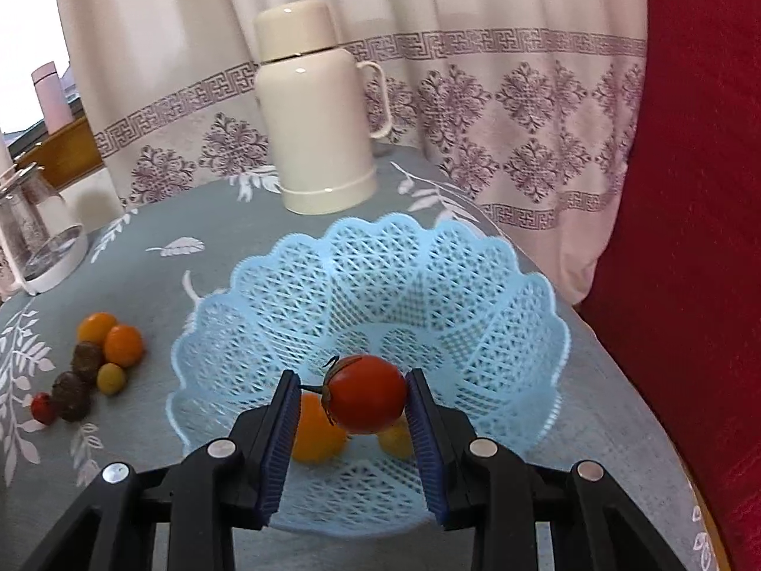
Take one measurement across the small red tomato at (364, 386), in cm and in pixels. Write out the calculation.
Actual span ≈ 2.6 cm
Opposite edges: (364, 354), (364, 434)
Span in the image = 434 − 354 = 80 px
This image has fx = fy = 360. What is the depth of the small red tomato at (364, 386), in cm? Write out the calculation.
Depth = focal length × actual span / span in the image = 360 × 2.6 / 80 = 11.7 cm
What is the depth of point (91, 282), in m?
0.404
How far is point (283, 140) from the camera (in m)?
0.377
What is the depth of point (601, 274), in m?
0.924
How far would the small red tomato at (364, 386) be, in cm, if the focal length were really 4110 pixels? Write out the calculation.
Depth = focal length × actual span / span in the image = 4110 × 2.6 / 80 = 133.6 cm
